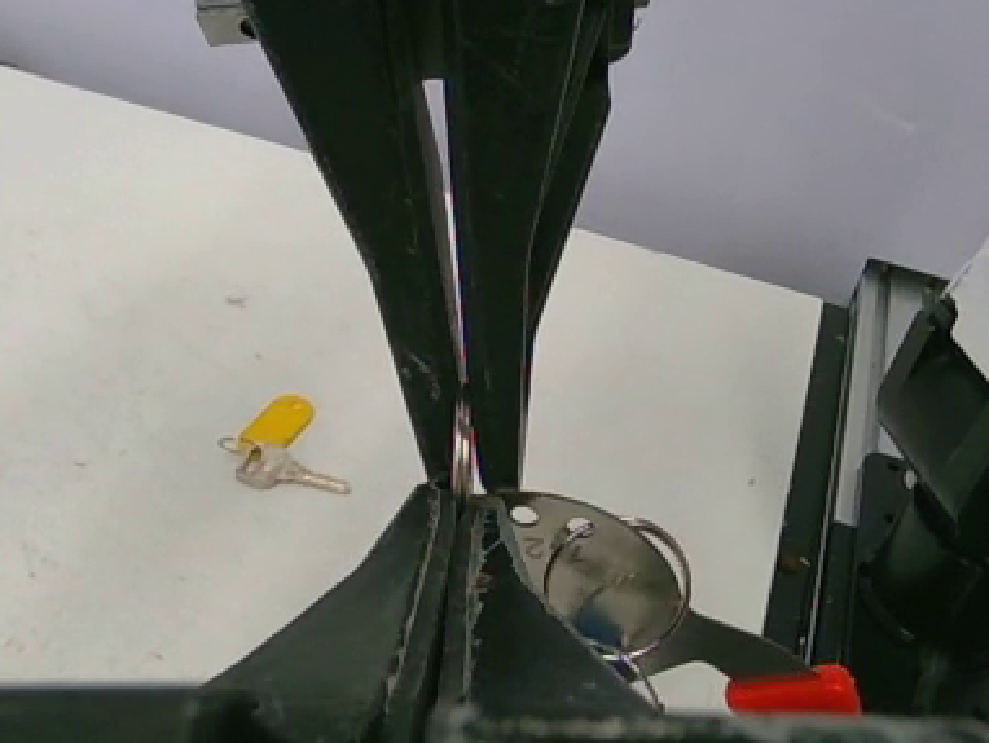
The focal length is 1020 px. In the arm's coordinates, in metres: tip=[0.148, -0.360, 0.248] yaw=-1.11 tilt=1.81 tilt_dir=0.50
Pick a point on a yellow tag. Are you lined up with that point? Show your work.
Yellow tag: pixel (288, 412)
Spot straight below the gripper: below the picture
Offset right in the picture: about -0.076 m
Offset up in the picture: about 0.286 m
Picture right, in the arm's axes = (cos(yaw), sin(yaw)) = (cos(-1.11), sin(-1.11)) = (0.445, -0.896)
Picture up, in the arm's axes = (-sin(yaw), cos(yaw)) = (0.896, 0.445)
Move = offset right * picture right + offset up * picture up = -0.076 * (0.445, -0.896) + 0.286 * (0.896, 0.445) = (0.222, 0.195) m
Target = tip + move = (0.148, -0.360) + (0.222, 0.195) = (0.370, -0.165) m
Length of the move = sqrt(0.222^2 + 0.195^2) = 0.295 m
Lined up (within 0.02 m)? 0.295 >= 0.02, so no
